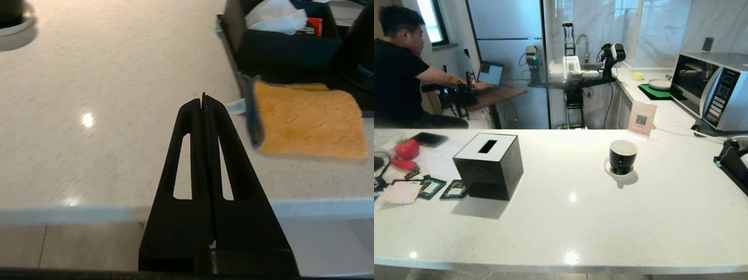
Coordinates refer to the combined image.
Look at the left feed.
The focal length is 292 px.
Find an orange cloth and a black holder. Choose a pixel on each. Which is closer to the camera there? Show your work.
Orange cloth: pixel (307, 124), depth ≈ 37.7 cm
Black holder: pixel (276, 47), depth ≈ 44.4 cm
Compare the depths: 37.7 < 44.4
Closer to the camera: orange cloth
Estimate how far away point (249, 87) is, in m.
0.398
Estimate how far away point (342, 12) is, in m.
0.670
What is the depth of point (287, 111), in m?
0.381
